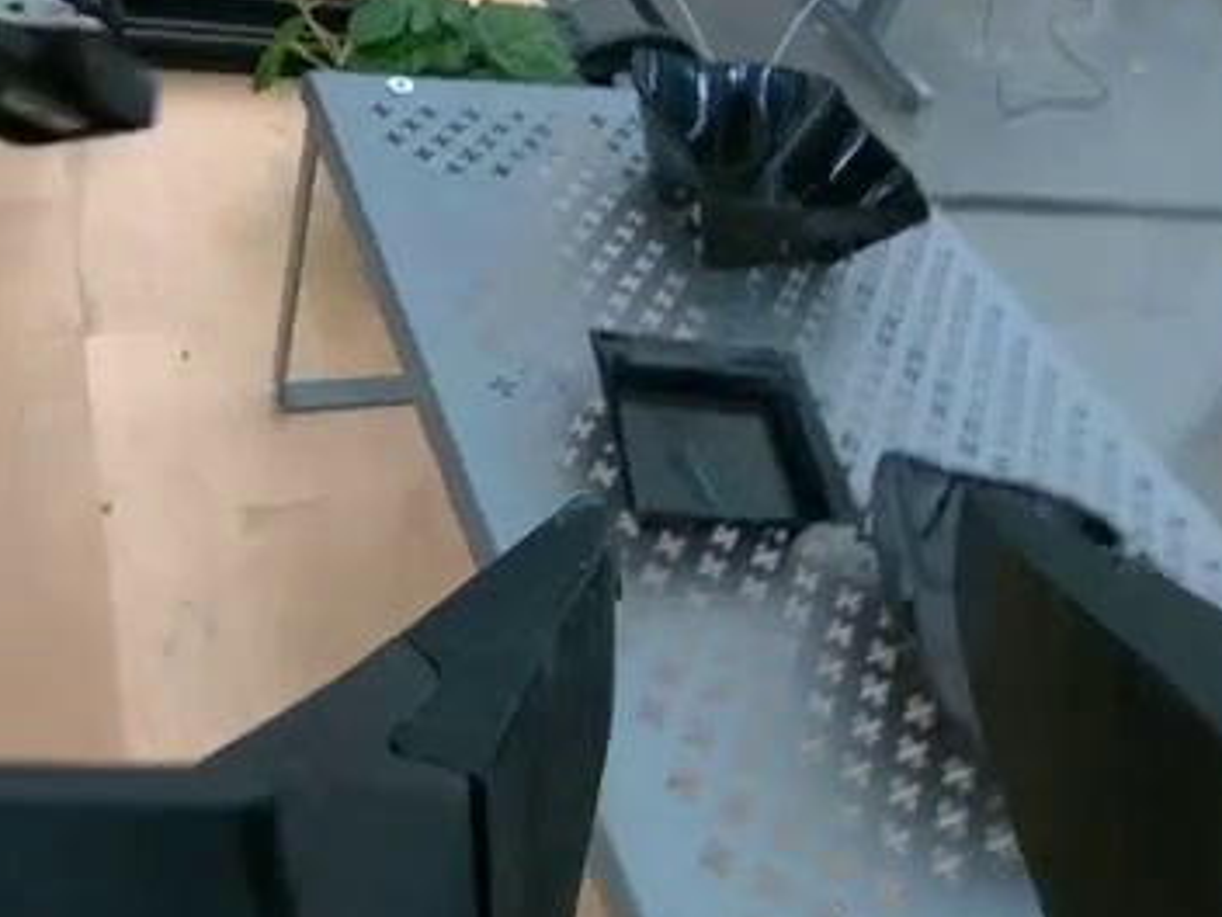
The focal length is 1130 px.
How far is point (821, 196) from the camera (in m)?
0.40
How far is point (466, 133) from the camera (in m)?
0.38
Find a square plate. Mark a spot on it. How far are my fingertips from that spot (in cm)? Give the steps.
Where the fingertips would meet: pixel (777, 535), depth ≈ 10.9 cm
Square plate: pixel (727, 456), depth ≈ 29.3 cm
Ahead = object depth - fingertip depth = 29.3 - 10.9 = 18.4 cm
Right of the fingertips ≈ 0.5 cm
Down from the fingertips ≈ 1.1 cm
Distance = √(ahead² + right² + down²) = √(18.4² + 0.5² + 1.1²) = 18.4 cm
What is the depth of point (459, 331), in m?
0.30
